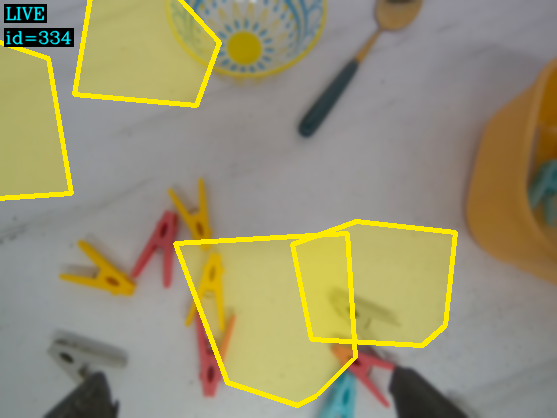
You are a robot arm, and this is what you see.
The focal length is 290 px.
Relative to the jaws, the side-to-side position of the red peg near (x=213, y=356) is 2.1 cm to the left.
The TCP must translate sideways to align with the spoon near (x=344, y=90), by 9.6 cm to the right.
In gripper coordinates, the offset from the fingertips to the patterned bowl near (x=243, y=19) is 0.3 cm to the right, 12.1 cm up and 24.7 cm forward.
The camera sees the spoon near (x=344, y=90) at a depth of 26.7 cm.
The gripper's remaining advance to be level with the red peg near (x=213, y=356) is 8.3 cm.
